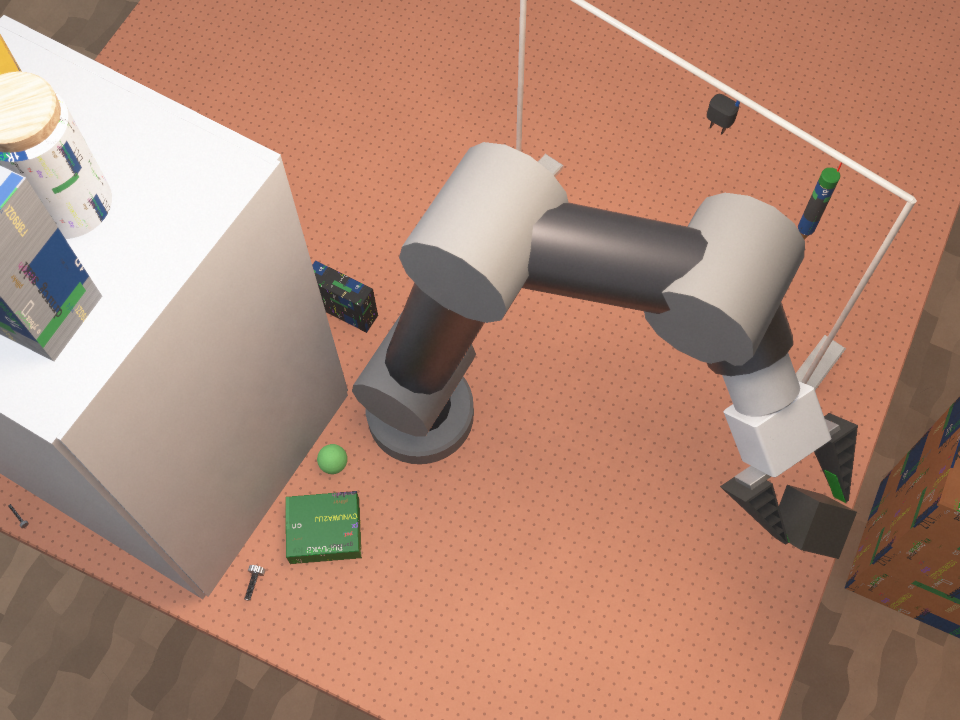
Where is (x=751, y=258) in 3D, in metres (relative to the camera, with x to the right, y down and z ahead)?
(0.213, -0.080, 0.905)

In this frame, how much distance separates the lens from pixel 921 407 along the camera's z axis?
234.4 centimetres

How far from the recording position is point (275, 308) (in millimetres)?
1085

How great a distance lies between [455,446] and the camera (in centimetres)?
134.5

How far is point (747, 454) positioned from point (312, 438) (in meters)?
0.55

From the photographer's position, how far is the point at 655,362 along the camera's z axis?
4.624ft

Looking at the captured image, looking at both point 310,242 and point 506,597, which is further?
point 310,242

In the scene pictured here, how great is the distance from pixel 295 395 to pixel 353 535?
6.91 inches

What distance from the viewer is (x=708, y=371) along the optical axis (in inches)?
55.26

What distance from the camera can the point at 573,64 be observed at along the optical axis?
160.4cm

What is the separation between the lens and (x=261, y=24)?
1641mm

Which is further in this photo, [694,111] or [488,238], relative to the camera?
[694,111]

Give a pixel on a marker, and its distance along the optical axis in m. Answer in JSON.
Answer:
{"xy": [818, 201], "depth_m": 1.072}

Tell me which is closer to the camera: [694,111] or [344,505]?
[344,505]

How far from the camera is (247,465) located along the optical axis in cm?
121.0

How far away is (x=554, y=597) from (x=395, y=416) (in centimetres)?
27.0

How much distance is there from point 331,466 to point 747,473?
513mm

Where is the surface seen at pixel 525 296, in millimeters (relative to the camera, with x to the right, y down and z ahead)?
(57, -80, 1450)

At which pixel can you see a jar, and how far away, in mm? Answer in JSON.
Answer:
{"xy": [51, 154], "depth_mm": 831}
